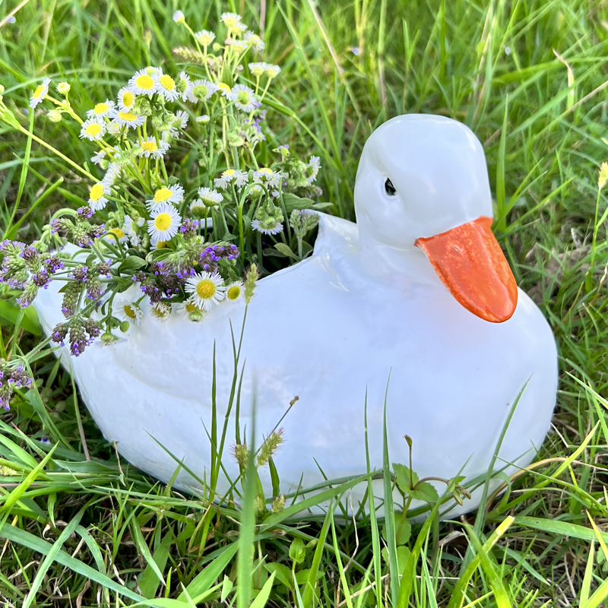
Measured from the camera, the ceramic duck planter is 47 centimetres away.
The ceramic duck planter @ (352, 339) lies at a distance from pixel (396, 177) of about 9 centimetres.
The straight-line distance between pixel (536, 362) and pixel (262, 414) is 14 centimetres.
